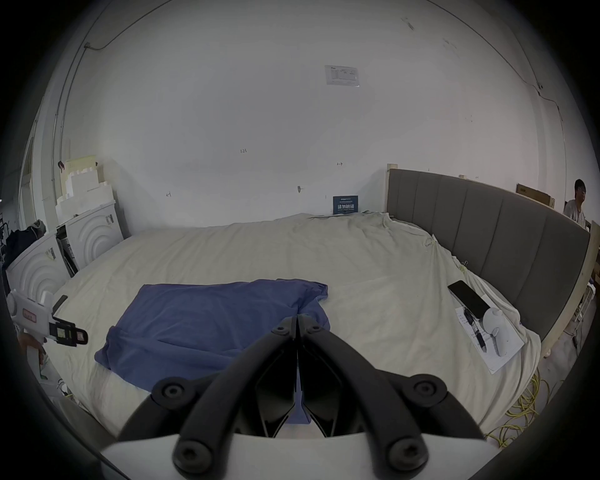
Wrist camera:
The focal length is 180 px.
Which is closer: the spot at pixel (412, 166), the spot at pixel (395, 318)? the spot at pixel (395, 318)
From where this photo was taken, how far away is the spot at pixel (180, 248) in cm? 76.8 centimetres
Tell me the distance between the spot at pixel (412, 166) and the spot at pixel (183, 138). In cm, please. 165.9 centimetres
Along the viewing direction, how far away is the spot at pixel (356, 158) in cm? 106.1 centimetres
